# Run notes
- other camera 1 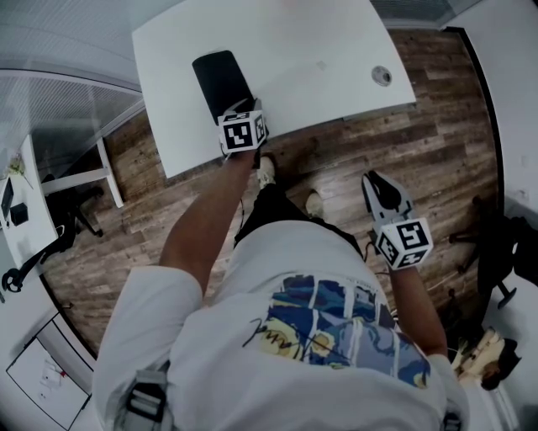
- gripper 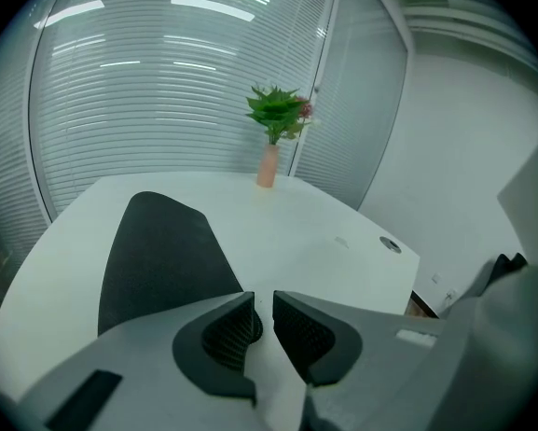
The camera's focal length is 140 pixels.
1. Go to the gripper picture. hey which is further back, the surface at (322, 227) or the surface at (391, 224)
Of the pair the surface at (322, 227) and the surface at (391, 224), the one farther out is the surface at (391, 224).
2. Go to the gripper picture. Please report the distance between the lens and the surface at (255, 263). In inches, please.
The surface at (255, 263) has a depth from the camera of 6.9in.
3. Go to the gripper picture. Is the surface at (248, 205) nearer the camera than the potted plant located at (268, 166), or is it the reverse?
From the camera's viewpoint, the closer of the surface at (248, 205) and the potted plant located at (268, 166) is the surface at (248, 205).
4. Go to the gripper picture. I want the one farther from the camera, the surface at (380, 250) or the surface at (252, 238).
Of the two, the surface at (380, 250) and the surface at (252, 238), the farther is the surface at (380, 250).
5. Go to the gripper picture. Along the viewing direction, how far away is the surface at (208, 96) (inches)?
The distance between the camera and the surface at (208, 96) comes out to 14.6in.
